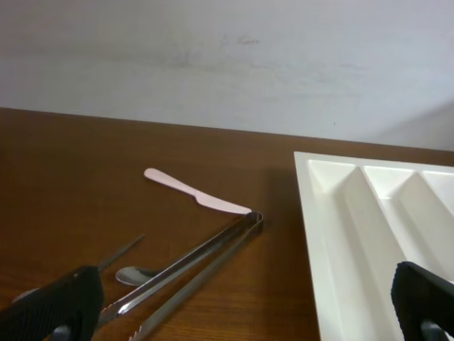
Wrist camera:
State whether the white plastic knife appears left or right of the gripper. left
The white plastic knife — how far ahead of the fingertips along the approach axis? roughly 28.1 cm
